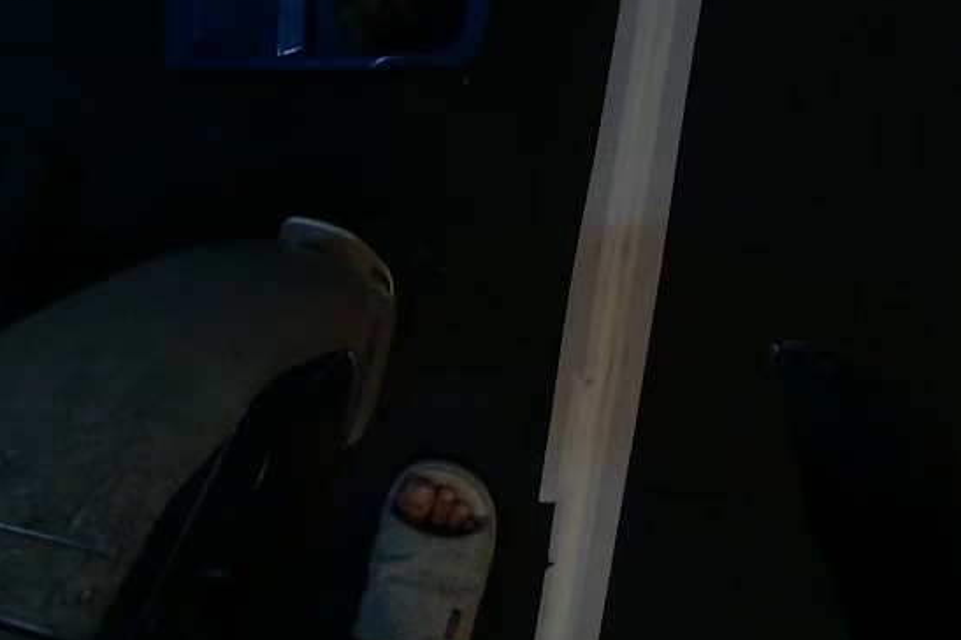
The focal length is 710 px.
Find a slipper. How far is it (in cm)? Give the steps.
Position in the image: (426, 586)
Opposite edges: (375, 546), (485, 577)
Apparent span = √((485 - 375)² + (577 - 546)²) = 114 px
True span ≈ 9.6 cm
Distance from the camera = focal length · true span / apparent span = 710 · 9.6 / 114 = 59.8 cm
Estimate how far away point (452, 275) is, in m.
0.57
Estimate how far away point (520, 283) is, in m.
0.58
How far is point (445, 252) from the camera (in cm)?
56.9
